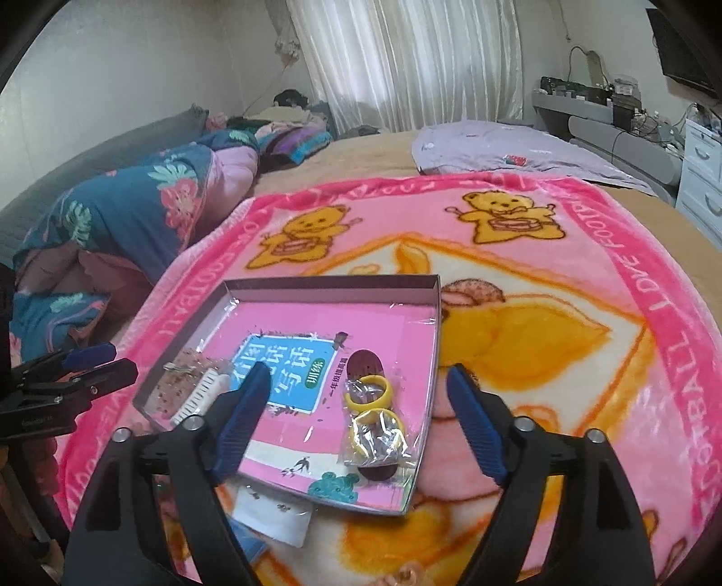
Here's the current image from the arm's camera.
the spot at pixel [563, 373] camera range (meters) = 0.19
depth at the spot at pixel [269, 137] (meters) = 1.18
the spot at pixel [361, 289] vs the spot at pixel [342, 376] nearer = spot at pixel [342, 376]
depth reading for the spot at pixel [420, 106] (meters) = 2.03
lens-to-spot at pixel [254, 377] distance (meters) = 0.10
sensor-to-spot at pixel [132, 202] distance (meters) = 0.40
the spot at pixel [420, 106]–the spot at pixel [563, 373] distance (meters) = 2.59
distance from the spot at pixel [269, 137] to the spot at pixel [361, 289] (meters) = 1.25
